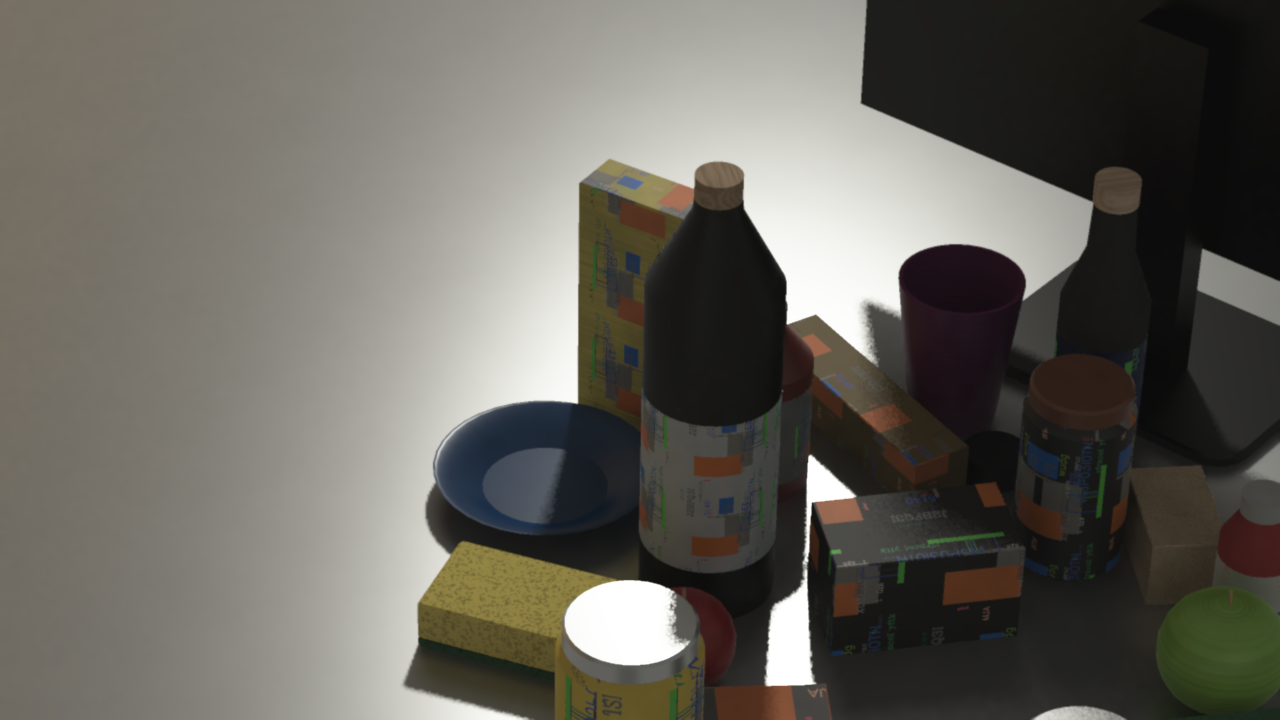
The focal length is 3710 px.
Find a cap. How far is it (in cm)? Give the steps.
Position in the image: (993, 459)
Edge pixels: (968, 458), (1017, 463)
Apparent size = √((1017 − 968)² + (463 − 458)²) = 49 px
Physical size ≈ 3.3 cm
Depth = focal length × physical size ÷ apparent size = 3710 × 3.3 ÷ 49 = 249.9 cm
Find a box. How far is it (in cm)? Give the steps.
Position in the image: (878, 417)
Edge pixels: (840, 447), (895, 383)
Apparent size = √((895 − 840)² + (447 − 383)²) = 84 px
Physical size ≈ 5.7 cm
Depth = focal length × physical size ÷ apparent size = 3710 × 5.7 ÷ 84 = 251.8 cm
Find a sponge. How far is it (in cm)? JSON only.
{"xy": [500, 608], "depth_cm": 233.3}
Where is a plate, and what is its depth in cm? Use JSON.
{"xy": [541, 467], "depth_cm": 250.5}
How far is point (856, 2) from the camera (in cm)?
303.6
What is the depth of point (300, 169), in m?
2.814
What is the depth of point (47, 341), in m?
2.623
